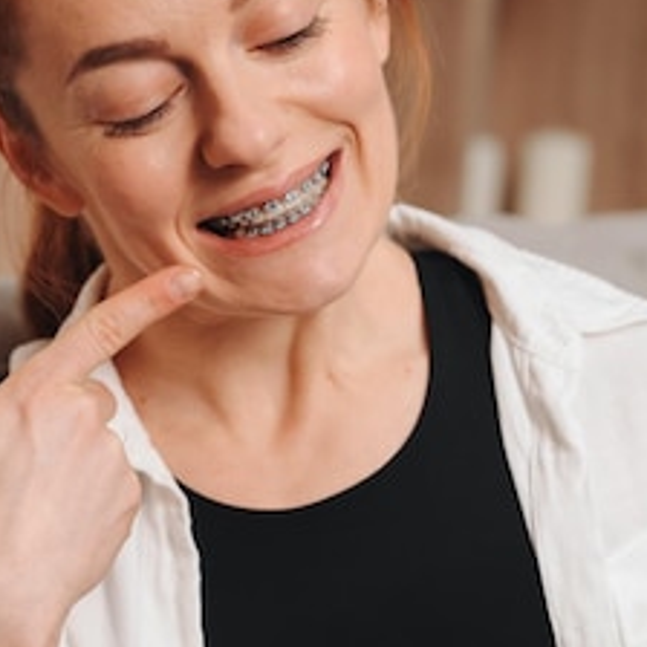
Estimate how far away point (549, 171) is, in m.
3.957
